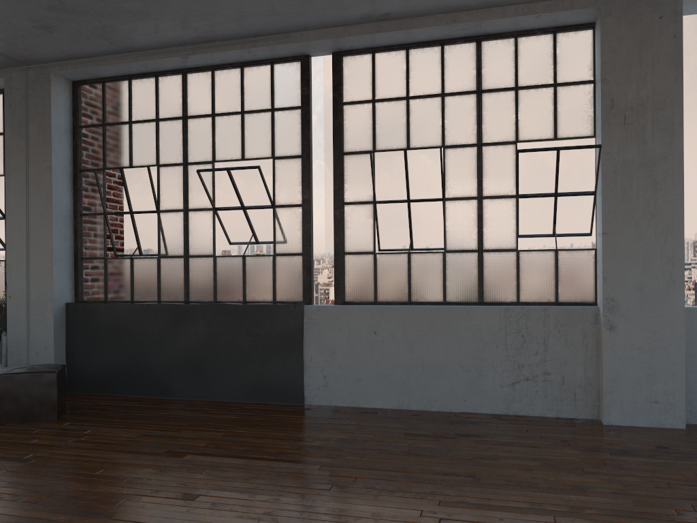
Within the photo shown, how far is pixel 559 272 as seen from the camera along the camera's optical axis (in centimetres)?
497

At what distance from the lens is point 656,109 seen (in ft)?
14.7

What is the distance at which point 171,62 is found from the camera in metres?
5.66

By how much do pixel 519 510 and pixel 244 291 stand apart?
3463 mm

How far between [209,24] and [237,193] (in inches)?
56.7

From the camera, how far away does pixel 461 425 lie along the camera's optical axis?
4.58m

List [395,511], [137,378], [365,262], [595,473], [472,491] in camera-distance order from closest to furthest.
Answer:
[395,511] → [472,491] → [595,473] → [365,262] → [137,378]

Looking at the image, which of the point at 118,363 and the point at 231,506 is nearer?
the point at 231,506

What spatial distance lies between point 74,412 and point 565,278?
430 centimetres

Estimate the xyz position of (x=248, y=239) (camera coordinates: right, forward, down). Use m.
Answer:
(-1.00, 6.01, -0.39)

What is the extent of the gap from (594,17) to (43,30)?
179 inches

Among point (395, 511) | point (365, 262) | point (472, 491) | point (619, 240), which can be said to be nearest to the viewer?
point (395, 511)

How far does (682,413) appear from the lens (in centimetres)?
444

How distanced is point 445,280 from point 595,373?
1.40 metres

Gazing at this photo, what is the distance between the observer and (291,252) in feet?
18.3

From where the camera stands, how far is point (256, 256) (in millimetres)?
5672

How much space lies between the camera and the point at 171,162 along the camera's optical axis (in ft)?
19.4

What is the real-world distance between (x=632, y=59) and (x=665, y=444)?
2.79 metres

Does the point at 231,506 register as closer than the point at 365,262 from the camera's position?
Yes

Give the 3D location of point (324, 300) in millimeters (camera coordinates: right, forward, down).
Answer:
(-1357, 33888, 1254)

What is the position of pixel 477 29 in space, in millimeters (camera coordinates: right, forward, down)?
(1063, 4974, -2049)

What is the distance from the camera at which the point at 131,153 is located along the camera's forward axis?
6.04 m

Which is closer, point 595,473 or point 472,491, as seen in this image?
point 472,491
